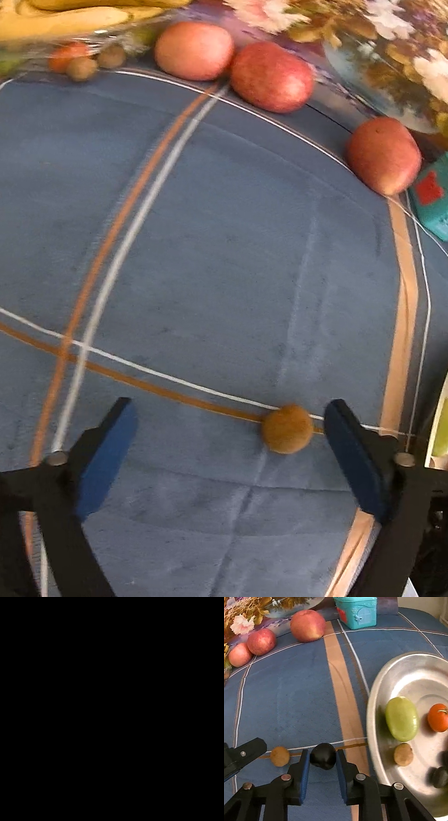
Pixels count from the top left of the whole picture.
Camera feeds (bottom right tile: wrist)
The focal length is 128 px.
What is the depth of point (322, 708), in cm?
17.1
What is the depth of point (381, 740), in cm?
12.4
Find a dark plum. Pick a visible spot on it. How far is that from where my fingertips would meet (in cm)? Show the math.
Where the fingertips would meet: at (322, 755), depth ≈ 12.9 cm
Dark plum: at (323, 758), depth ≈ 11.7 cm
Forward = object depth − fingertip depth = 11.7 − 12.9 = -1.2 cm
Right of the fingertips ≈ 0.1 cm
Down from the fingertips ≈ 0.0 cm
Distance = √(forward² + right² + down²) = √((-1.2)² + 0.1² + 0.0²) = 1.2 cm
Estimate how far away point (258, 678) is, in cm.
23.6
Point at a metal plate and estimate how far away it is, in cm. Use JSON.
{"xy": [426, 671], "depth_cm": 13.9}
